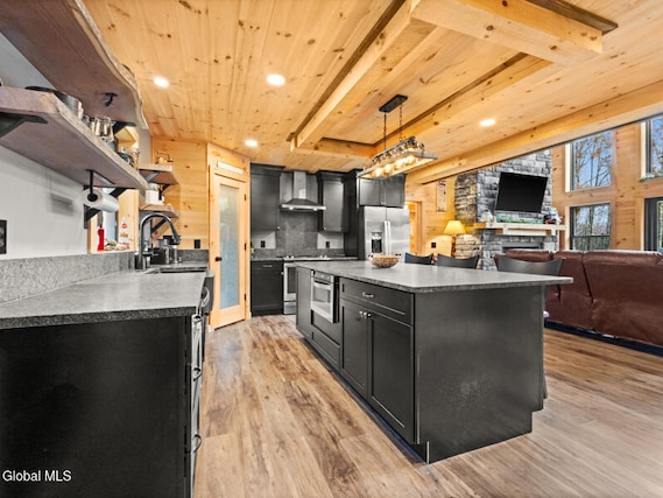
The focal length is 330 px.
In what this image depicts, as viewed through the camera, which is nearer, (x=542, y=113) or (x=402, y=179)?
(x=542, y=113)

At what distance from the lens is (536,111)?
3434 millimetres

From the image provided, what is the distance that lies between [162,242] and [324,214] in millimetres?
2782

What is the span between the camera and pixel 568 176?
8397 millimetres

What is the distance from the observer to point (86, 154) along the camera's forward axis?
136cm

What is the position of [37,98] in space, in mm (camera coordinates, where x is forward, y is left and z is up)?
(829, 736, 376)

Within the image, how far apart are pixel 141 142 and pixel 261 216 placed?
2.12m

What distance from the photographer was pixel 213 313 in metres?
4.25

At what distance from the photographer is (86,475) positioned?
992 millimetres

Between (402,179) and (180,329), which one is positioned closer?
(180,329)

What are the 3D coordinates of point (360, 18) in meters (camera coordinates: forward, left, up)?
(1.98, -0.17, 1.37)

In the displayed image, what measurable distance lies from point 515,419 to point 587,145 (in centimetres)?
872

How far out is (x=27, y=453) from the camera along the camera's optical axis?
0.94m

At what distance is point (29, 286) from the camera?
51.2 inches

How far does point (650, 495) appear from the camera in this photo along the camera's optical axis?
144 cm

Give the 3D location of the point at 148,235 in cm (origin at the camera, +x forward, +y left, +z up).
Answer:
(377, 208, 16)

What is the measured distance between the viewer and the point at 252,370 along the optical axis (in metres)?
2.92

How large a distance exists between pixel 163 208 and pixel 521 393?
3.24 meters

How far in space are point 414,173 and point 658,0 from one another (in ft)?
13.6

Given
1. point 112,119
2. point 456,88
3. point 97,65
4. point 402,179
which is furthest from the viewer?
point 402,179

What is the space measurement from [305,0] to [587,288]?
387 centimetres

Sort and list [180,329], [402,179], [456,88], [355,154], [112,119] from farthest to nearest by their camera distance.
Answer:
[402,179]
[355,154]
[456,88]
[112,119]
[180,329]

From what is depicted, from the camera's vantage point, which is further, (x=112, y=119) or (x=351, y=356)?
(x=351, y=356)
